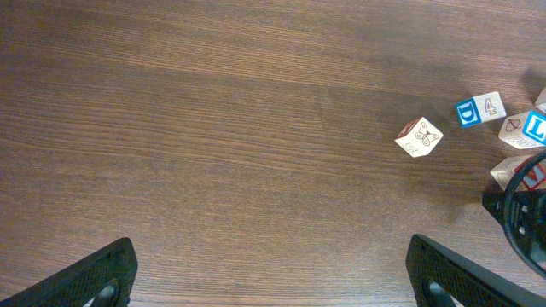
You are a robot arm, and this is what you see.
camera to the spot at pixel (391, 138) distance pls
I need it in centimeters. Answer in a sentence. In this image, the depth of the spot at pixel (391, 138) is roughly 33 centimeters.
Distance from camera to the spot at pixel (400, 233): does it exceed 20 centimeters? Yep
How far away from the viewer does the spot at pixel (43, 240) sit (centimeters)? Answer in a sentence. Along the camera's viewing axis, the spot at pixel (43, 240) is 29 centimeters out.
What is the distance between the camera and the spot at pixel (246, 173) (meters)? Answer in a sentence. From the viewpoint of this photo, the spot at pixel (246, 173) is 0.31 meters away.
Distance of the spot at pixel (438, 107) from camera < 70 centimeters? Yep
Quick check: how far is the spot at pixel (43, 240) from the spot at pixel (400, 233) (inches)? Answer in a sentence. distance from the spot at pixel (43, 240) to the spot at pixel (400, 233) is roughly 15 inches
